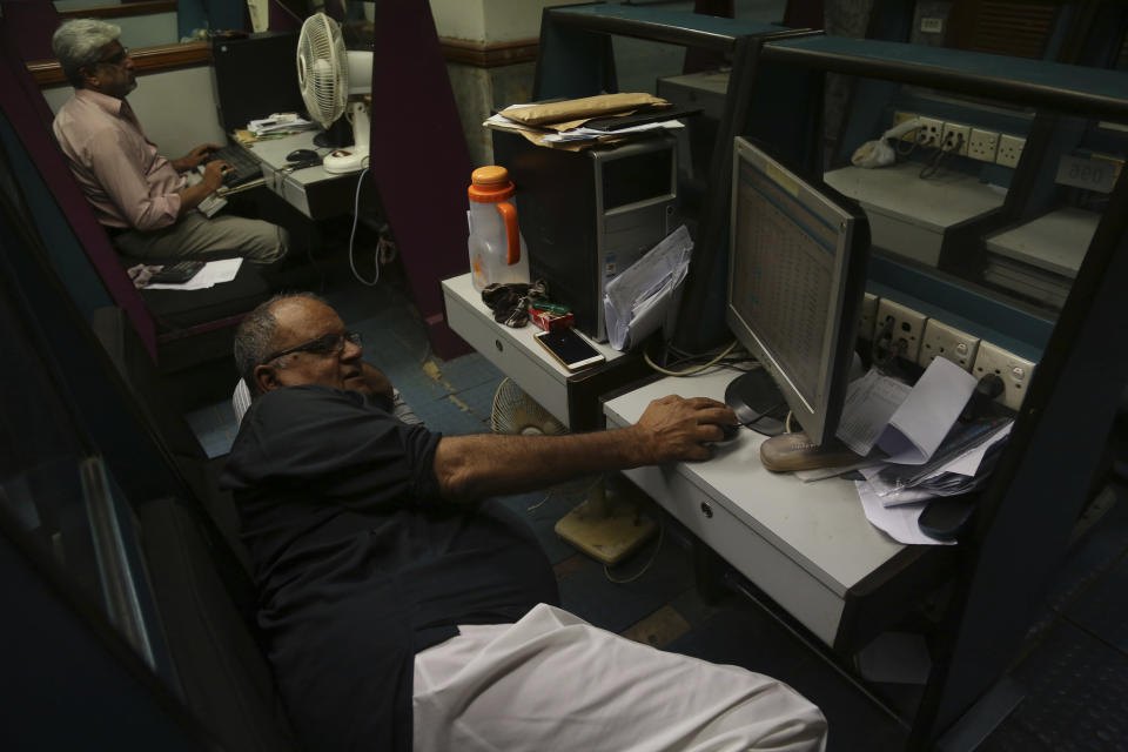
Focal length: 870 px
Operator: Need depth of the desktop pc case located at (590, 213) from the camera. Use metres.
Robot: Around 1.363 metres
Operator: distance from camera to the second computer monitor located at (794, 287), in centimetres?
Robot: Around 112.9 centimetres
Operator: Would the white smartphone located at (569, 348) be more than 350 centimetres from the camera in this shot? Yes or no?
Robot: No
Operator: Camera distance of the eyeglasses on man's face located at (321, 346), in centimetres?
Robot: Around 134.6 centimetres
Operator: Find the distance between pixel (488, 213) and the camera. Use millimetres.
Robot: Around 1570 millimetres
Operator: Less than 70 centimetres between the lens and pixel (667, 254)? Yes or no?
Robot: No
